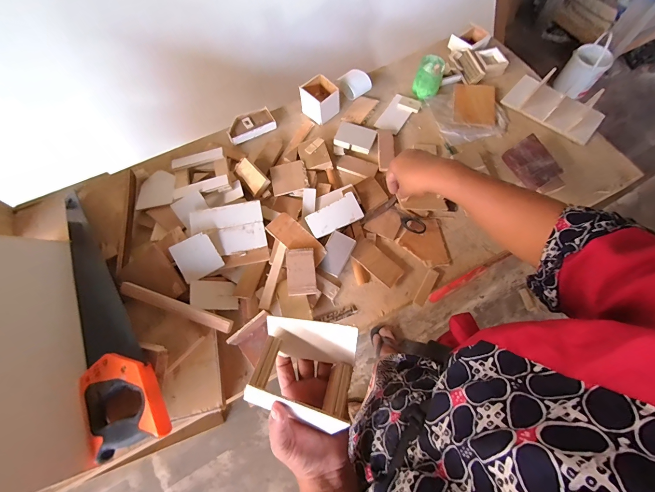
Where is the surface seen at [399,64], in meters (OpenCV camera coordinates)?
(0.191, -0.480, 0.776)

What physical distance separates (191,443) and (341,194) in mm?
1250

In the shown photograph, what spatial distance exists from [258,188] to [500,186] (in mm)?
427

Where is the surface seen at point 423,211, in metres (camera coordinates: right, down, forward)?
(0.190, -0.067, 0.584)

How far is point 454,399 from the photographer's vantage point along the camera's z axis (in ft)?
0.842

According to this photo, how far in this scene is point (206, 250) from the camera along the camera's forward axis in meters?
0.519

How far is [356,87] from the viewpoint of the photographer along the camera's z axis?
2.309 ft

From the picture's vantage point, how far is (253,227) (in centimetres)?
54.7

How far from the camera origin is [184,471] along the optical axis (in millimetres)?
1173

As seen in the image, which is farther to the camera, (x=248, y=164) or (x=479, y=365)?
(x=248, y=164)

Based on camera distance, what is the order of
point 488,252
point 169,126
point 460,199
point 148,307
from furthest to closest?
point 169,126
point 488,252
point 148,307
point 460,199

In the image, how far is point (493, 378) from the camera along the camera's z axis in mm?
249

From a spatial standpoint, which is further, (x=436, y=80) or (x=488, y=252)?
(x=436, y=80)

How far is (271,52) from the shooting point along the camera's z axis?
3.491 ft

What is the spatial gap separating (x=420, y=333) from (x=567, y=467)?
123.4cm

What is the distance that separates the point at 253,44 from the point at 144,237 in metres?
0.843

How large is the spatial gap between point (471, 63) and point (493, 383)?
2.622ft

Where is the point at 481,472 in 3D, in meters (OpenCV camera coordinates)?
(0.111, 0.164, 0.212)

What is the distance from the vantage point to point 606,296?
0.259 metres

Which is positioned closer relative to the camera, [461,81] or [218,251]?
[218,251]

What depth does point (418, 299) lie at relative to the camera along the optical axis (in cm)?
51.3

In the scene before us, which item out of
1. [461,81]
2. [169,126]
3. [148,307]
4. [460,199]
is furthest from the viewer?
[169,126]
